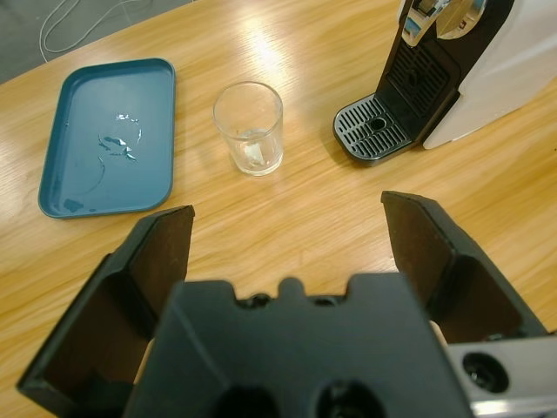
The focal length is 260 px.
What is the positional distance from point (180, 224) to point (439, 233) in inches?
3.83

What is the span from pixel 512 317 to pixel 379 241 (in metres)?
0.251

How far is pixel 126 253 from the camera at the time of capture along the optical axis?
78 millimetres

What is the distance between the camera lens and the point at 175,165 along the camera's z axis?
0.342 meters

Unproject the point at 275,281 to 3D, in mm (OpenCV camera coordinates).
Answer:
(-10, 64, 295)

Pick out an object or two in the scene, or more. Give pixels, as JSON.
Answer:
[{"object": "tumbler", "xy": [248, 129]}]

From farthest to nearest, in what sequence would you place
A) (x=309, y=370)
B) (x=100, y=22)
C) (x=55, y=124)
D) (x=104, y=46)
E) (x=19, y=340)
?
1. (x=100, y=22)
2. (x=104, y=46)
3. (x=55, y=124)
4. (x=19, y=340)
5. (x=309, y=370)

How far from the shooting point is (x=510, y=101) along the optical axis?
0.303m

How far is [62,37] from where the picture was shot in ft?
4.700

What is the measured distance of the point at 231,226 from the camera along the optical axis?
12.42 inches

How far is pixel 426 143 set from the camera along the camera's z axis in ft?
1.038

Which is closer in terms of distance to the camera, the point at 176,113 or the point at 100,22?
the point at 176,113

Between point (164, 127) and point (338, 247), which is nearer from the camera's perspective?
point (338, 247)

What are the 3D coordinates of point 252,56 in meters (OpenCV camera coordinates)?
(-0.048, -0.257, 0.391)

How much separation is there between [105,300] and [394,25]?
52.0cm

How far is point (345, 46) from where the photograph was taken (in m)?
0.391

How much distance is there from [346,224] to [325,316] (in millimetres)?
270

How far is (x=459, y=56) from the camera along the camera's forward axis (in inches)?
8.32
